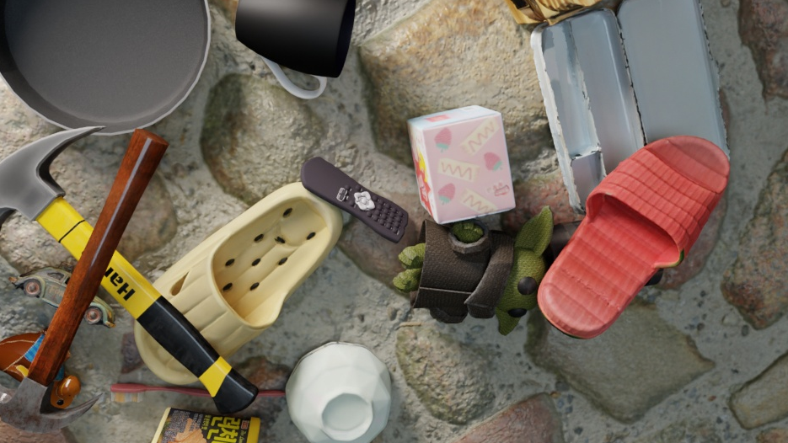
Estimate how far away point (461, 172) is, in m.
0.719
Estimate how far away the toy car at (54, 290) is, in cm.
77.0
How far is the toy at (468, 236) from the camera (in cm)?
77.8
